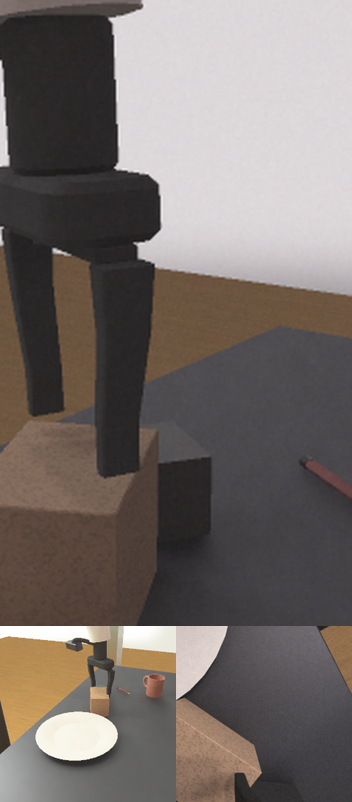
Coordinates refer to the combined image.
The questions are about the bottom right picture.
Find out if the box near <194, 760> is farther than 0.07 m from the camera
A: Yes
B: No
A: Yes

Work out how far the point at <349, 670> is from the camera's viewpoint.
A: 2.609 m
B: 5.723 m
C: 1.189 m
C: 1.189 m

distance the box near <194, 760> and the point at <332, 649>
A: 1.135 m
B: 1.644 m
A: 1.135 m

